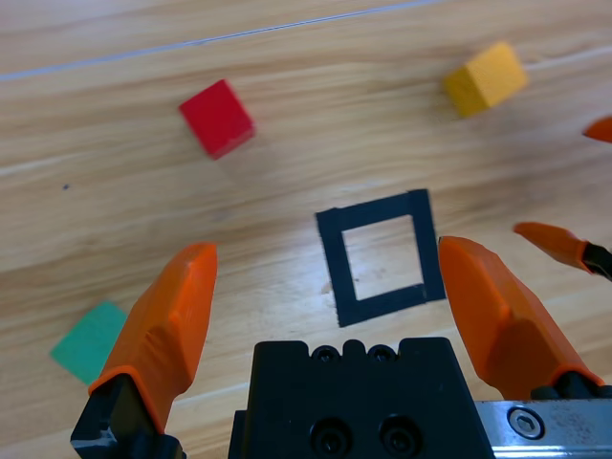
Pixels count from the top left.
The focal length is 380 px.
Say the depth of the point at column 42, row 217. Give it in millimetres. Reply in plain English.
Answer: From the lens, the point at column 42, row 217 is about 293 millimetres away.
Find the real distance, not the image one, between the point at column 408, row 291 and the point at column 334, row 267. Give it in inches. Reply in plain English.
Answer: Taking depth into account, the point at column 408, row 291 and the point at column 334, row 267 are 2.8 inches apart.
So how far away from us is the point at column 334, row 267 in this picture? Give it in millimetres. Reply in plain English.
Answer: The range from the camera to the point at column 334, row 267 is 325 millimetres.
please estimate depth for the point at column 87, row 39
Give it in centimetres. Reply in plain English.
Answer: From where the picture was taken, the point at column 87, row 39 is about 28.6 centimetres away.
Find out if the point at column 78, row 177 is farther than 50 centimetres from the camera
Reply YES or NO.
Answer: NO
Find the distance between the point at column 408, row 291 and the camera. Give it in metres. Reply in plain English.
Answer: The camera sees the point at column 408, row 291 at a depth of 0.335 metres.
